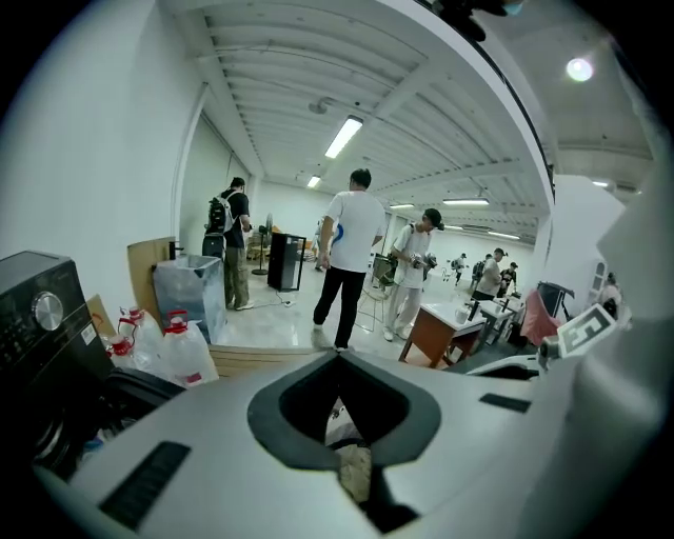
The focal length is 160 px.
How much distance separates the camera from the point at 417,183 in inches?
124.65

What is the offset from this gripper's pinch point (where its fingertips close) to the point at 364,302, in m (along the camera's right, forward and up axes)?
(0.556, 2.923, -0.553)

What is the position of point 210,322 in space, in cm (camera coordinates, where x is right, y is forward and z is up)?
(-112.6, 117.5, -45.9)

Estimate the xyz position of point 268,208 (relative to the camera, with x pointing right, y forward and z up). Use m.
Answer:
(-2.235, 4.826, 2.070)

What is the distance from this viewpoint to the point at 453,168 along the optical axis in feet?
7.37

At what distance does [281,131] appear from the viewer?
222.0 centimetres

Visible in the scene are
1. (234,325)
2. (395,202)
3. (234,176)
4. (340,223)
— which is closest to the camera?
(340,223)

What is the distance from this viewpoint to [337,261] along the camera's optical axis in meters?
1.42

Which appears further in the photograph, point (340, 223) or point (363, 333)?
point (363, 333)

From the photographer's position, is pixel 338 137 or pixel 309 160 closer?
pixel 338 137

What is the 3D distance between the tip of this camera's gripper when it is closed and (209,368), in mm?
1032

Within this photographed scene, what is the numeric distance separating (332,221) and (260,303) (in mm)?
1710

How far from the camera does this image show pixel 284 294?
2.73m

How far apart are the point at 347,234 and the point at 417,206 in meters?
4.45

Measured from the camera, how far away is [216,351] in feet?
3.70

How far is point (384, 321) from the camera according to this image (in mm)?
2421

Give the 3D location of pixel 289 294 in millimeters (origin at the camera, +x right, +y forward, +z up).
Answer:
(-834, 2764, -406)

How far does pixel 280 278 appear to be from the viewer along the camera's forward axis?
274.7 centimetres

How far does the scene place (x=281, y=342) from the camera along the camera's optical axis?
156.7 centimetres

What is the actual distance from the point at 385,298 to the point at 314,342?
2.21m

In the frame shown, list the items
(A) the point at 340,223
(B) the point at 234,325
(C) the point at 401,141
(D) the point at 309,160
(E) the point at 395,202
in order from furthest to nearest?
(E) the point at 395,202
(D) the point at 309,160
(C) the point at 401,141
(B) the point at 234,325
(A) the point at 340,223

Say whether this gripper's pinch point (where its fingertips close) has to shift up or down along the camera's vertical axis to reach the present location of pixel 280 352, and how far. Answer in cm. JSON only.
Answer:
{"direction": "down", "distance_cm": 70.4}

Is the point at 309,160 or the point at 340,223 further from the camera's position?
the point at 309,160

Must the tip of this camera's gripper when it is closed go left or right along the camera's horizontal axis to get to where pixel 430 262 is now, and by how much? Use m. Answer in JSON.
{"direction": "right", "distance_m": 1.069}

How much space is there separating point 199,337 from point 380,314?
8.285 feet

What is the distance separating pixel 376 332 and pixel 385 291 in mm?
1769

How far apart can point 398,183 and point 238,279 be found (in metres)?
4.19
